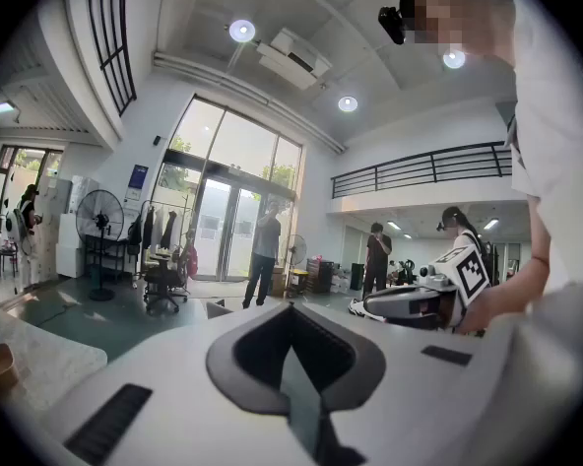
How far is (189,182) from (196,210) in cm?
61.9

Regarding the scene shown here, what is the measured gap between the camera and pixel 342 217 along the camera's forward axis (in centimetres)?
471.2

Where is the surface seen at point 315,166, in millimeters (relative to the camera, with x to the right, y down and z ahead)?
(726, -1976, 4219)

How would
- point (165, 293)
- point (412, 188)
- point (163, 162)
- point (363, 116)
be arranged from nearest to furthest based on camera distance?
point (165, 293) → point (163, 162) → point (412, 188) → point (363, 116)

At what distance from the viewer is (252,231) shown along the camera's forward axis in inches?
143.43

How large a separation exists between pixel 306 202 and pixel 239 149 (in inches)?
87.78

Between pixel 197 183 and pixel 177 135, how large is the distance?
121.9 centimetres

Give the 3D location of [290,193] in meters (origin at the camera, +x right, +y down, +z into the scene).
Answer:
(-0.039, -1.104, 4.086)

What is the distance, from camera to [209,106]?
8.962 feet

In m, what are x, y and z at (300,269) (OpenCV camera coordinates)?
(0.260, 1.009, 4.052)

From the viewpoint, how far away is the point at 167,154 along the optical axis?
233.8 centimetres

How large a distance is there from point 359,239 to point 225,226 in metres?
4.446

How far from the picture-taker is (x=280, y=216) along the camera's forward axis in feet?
13.149

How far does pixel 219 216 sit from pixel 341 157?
13.222 ft

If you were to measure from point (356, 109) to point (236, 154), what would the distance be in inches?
140.78

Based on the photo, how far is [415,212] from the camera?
10.122ft

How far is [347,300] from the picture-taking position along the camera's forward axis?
10.652 ft

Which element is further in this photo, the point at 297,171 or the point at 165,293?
the point at 297,171

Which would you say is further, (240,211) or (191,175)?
(240,211)

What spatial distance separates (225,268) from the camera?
10.704 feet

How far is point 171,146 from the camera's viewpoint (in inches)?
93.69

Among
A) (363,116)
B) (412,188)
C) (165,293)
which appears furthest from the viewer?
(363,116)

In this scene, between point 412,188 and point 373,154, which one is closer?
point 412,188
